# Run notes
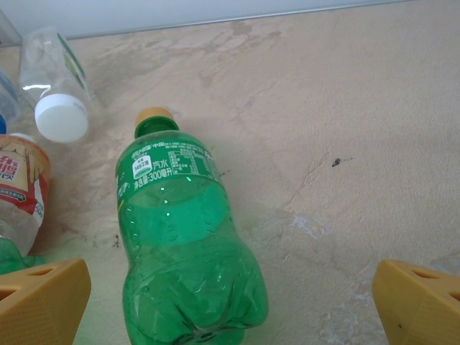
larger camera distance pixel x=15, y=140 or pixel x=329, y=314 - pixel x=15, y=140
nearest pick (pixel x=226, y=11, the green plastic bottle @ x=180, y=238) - the green plastic bottle @ x=180, y=238
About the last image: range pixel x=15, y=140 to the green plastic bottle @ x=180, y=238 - 7.1 inches
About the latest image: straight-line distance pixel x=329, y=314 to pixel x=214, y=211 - 3.0 inches
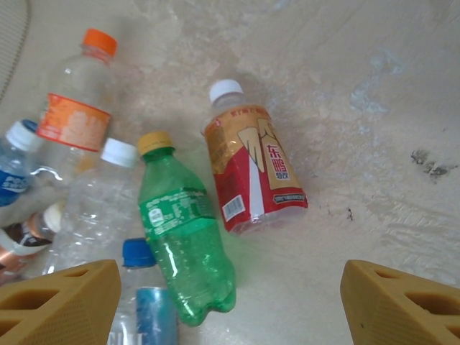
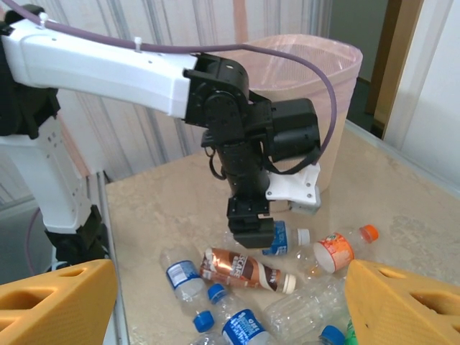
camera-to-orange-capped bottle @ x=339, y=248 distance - 18.9 inches
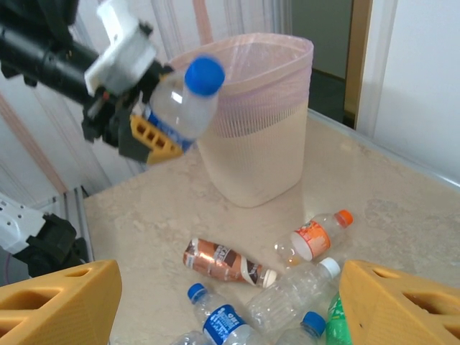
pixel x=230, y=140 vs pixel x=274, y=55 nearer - pixel x=230, y=140
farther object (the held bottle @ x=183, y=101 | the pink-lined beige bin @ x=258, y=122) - the pink-lined beige bin
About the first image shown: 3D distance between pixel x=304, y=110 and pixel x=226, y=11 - 12.4 inches
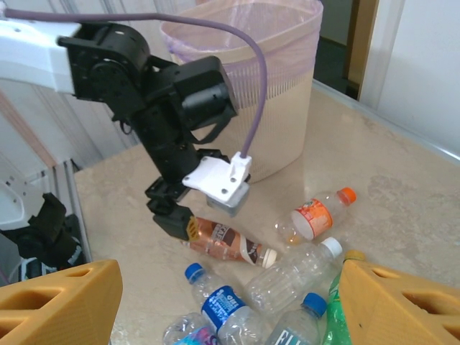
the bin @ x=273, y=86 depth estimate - 17.9 inches
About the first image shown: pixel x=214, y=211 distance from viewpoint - 5.4 inches
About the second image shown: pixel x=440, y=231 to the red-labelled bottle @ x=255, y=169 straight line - 6.3 inches
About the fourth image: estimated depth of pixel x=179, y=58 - 23.4 inches
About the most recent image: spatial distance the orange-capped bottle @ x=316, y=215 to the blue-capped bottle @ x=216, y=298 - 8.1 inches
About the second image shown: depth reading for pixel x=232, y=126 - 8.5 inches
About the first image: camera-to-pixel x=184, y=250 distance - 4.7 inches
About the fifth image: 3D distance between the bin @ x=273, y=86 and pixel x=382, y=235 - 12.3 inches
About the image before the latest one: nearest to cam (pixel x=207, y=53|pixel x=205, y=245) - pixel x=205, y=245
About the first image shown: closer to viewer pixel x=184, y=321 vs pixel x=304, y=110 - pixel x=184, y=321
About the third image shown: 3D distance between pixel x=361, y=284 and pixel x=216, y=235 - 21.0 inches
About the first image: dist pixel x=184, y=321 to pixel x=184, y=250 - 1.1 inches
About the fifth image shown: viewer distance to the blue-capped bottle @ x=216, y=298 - 15.6 inches
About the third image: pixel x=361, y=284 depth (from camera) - 3.3 inches
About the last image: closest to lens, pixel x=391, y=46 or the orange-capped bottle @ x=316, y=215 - the orange-capped bottle @ x=316, y=215
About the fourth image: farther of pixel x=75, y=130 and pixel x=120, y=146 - pixel x=75, y=130
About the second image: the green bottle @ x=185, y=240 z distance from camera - 8.5 inches
